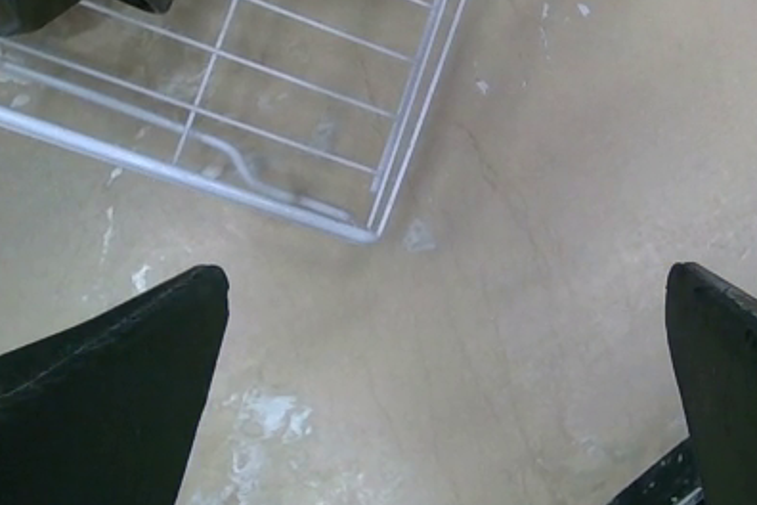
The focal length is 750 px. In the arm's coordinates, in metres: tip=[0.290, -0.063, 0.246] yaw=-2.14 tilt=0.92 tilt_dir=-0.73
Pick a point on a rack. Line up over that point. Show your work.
Rack: pixel (278, 94)
Going straight down, the gripper lands at: (367, 237)
Error right in the image ≈ -0.045 m
Error up in the image ≈ 0.070 m
Image right, in the arm's axes = (cos(yaw), sin(yaw)) = (cos(-2.14), sin(-2.14)) = (-0.539, -0.842)
Image up, in the arm's axes = (-sin(yaw), cos(yaw)) = (0.842, -0.539)
Move = error right × image right + error up × image up = -0.045 × (-0.539, -0.842) + 0.070 × (0.842, -0.539) = (0.083, 0.000) m
Goal = tip + move = (0.290, -0.063) + (0.083, 0.000) = (0.373, -0.063) m
Length of the move = √(0.083² + 0.000²) = 0.083 m
Lined up already (within 0.02 m)? 0.083 ≥ 0.02, so no
